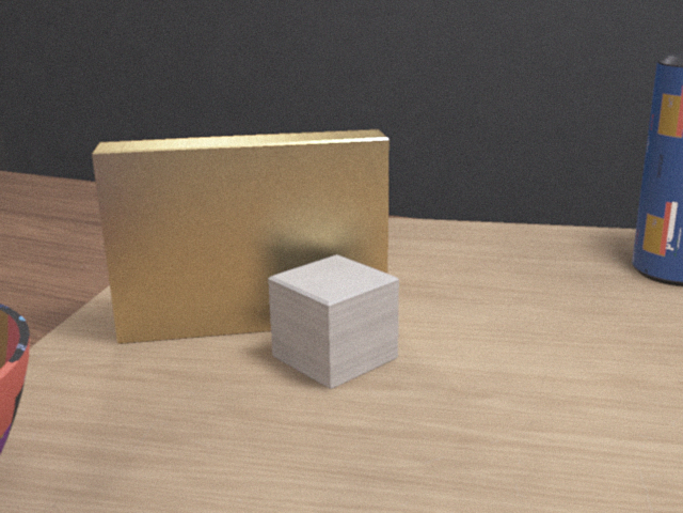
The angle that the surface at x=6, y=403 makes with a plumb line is 17°.
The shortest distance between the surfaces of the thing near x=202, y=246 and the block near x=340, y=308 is 6 mm.
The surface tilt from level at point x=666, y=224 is 90°.
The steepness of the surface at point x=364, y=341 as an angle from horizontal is 90°.
